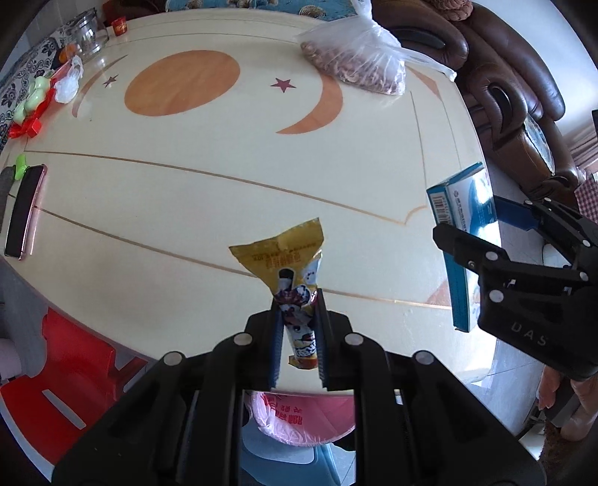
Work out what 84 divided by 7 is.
84 divided by 7 is 12.

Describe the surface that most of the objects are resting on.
They're on a glossy cream-coloured table with brown lines and orange-brown sun and moon shapes.

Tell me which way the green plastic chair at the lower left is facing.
The plastic chair at the lower left is red, not green, and it's facing the table.

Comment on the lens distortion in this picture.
Wide-angle, with noticeably curved edges

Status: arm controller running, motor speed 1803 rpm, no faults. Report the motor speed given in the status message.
1803 rpm

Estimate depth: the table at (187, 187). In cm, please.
23.6

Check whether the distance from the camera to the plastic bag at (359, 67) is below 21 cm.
No.

